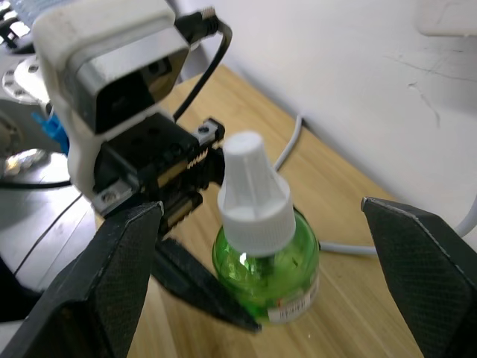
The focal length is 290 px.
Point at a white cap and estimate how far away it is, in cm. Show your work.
Position in the image: (254, 199)
Edge pixels: (241, 132), (265, 255)
Apparent span = √((265 − 241)² + (255 − 132)²) = 125 px
True span ≈ 5.0 cm
Depth = focal length × true span / apparent span = 290 × 5.0 / 125 = 11.6 cm
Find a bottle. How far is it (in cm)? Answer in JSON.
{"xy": [265, 250], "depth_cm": 11.7}
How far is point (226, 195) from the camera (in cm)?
11.2
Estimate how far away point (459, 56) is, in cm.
16.3
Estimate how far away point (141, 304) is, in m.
0.080
